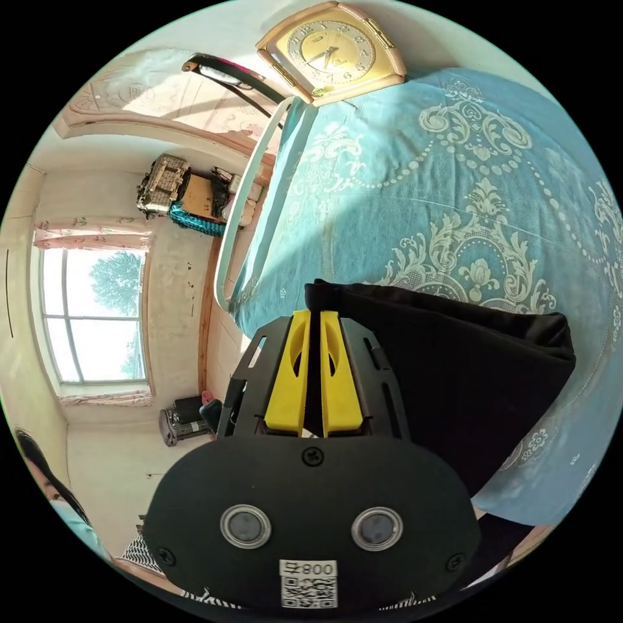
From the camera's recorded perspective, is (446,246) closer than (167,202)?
Yes

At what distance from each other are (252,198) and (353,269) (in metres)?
1.969

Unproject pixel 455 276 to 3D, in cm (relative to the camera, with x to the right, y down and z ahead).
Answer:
(22.6, -6.1, 23.1)

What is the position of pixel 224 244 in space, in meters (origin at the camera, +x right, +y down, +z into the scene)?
(-0.300, -0.247, 0.563)

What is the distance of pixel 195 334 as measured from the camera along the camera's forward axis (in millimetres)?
2873

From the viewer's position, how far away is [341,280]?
378 millimetres

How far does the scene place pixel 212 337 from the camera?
2.810 metres

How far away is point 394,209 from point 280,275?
34.1cm

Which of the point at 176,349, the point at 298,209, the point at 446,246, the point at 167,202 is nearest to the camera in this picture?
the point at 446,246

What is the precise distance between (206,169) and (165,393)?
12.164ft

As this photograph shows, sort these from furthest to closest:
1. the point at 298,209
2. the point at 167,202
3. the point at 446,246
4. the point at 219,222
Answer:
the point at 219,222
the point at 167,202
the point at 298,209
the point at 446,246

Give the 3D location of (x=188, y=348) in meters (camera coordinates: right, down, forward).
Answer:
(-2.222, 0.586, 2.834)

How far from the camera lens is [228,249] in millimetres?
581

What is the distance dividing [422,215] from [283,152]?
1.960ft

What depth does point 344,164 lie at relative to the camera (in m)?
0.365

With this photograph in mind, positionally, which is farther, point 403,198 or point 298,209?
point 298,209

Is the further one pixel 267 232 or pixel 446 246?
pixel 267 232

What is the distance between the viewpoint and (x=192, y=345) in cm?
288.2

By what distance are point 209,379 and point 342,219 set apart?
3.609 m

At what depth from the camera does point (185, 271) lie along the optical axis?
2385mm

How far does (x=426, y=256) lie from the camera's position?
0.261 meters

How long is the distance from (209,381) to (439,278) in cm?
378.2

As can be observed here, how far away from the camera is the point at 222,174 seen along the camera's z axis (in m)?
1.441
